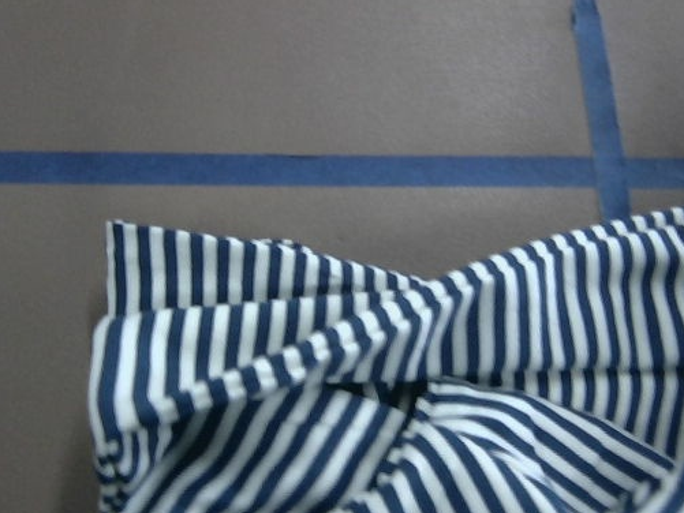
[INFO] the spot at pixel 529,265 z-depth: 6.8 inches
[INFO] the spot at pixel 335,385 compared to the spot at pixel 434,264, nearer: The spot at pixel 335,385
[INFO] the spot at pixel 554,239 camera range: 7.2 inches
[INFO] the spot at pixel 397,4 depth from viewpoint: 8.1 inches
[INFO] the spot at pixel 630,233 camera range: 7.2 inches
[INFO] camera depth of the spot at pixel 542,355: 6.5 inches
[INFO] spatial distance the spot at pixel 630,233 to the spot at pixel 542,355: 1.9 inches
